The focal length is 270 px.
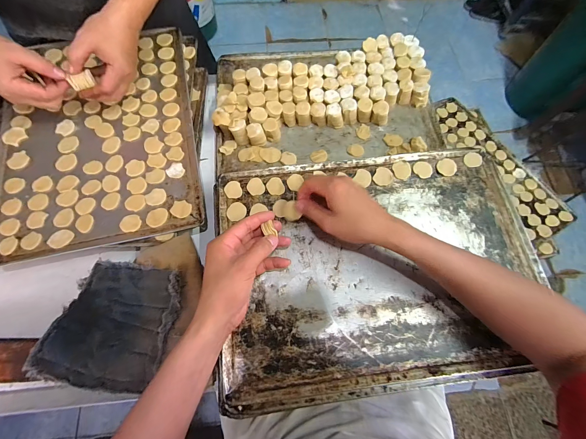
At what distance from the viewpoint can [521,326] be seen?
31.0 cm

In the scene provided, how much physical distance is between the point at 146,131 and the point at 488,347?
64.6cm

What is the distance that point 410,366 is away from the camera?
35.6 centimetres

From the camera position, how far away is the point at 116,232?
0.433 m

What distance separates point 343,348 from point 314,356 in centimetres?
4.0

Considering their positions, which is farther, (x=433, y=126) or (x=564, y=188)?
(x=564, y=188)

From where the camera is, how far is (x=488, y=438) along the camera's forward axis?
1.039 m

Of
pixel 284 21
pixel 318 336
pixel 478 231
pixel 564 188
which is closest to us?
pixel 318 336

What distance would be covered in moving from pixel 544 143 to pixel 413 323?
5.787 feet

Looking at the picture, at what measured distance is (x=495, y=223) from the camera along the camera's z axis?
17.01 inches

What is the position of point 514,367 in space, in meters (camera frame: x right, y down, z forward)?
(0.287, 0.192, 0.352)

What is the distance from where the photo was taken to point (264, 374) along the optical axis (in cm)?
35.2

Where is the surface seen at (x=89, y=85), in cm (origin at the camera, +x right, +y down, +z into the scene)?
(-33.7, -22.2, 45.2)

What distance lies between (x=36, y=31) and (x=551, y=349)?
3.131 feet

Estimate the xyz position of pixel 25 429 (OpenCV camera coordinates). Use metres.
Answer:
(-0.971, 0.763, 0.986)

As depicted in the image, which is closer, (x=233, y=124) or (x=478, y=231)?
(x=478, y=231)

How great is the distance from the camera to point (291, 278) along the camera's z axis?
1.310 ft

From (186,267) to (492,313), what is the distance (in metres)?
0.410

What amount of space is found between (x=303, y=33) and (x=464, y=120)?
1575mm

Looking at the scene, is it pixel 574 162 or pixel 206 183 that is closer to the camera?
pixel 206 183

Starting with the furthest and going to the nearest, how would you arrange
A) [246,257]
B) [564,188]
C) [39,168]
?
[564,188] > [39,168] > [246,257]

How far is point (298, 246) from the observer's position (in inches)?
16.34

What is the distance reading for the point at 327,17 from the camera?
188.2cm
